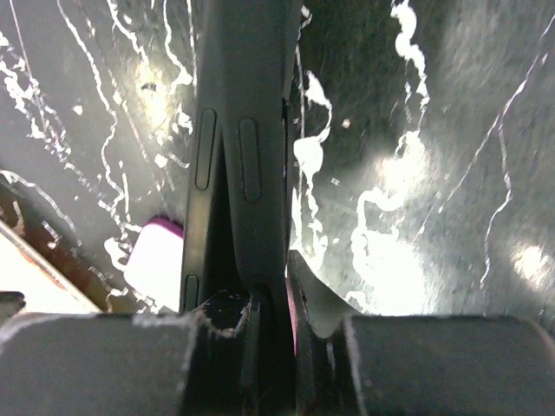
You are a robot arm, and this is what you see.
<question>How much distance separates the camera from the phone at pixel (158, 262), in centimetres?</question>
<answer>Approximately 21.9 centimetres</answer>
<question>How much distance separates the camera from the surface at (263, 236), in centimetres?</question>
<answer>Approximately 7.8 centimetres</answer>
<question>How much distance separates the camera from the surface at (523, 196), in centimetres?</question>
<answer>Approximately 14.5 centimetres</answer>
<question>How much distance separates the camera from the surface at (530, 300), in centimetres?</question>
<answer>Approximately 17.6 centimetres</answer>
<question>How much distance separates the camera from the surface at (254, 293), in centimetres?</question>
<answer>Approximately 8.2 centimetres</answer>
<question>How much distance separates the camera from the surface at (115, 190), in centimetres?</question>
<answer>Approximately 20.1 centimetres</answer>
